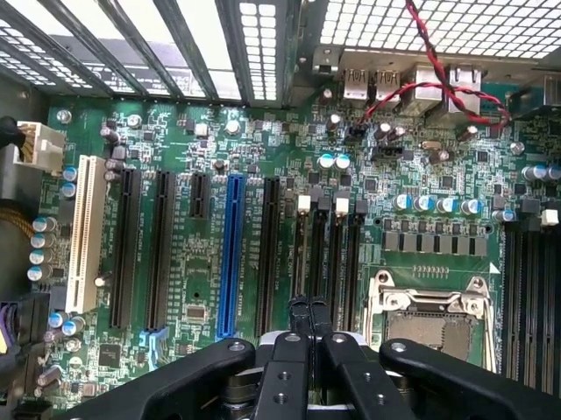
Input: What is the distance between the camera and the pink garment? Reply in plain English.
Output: I can't spot any pink garment.
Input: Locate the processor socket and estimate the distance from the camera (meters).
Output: <429, 319>, 0.198 m
